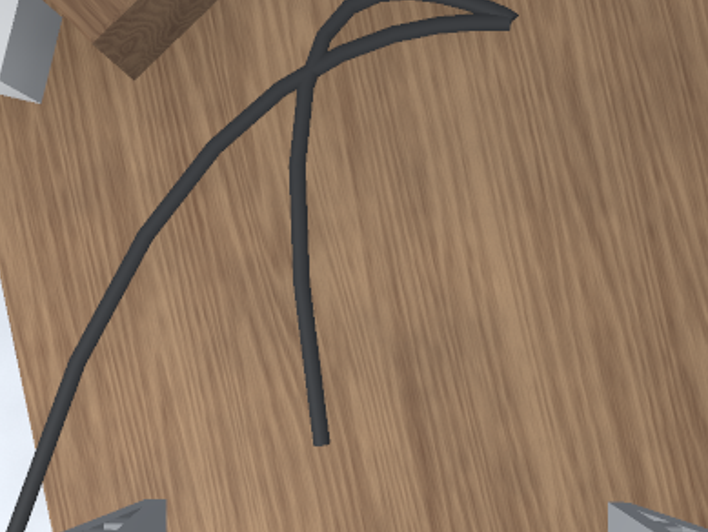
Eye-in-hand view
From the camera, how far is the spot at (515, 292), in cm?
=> about 32.3 centimetres
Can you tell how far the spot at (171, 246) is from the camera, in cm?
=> about 32.7 centimetres
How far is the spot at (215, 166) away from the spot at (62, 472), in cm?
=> about 14.2 centimetres
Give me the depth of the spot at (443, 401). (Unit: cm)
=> about 32.2 centimetres
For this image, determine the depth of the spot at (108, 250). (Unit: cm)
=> about 32.7 centimetres
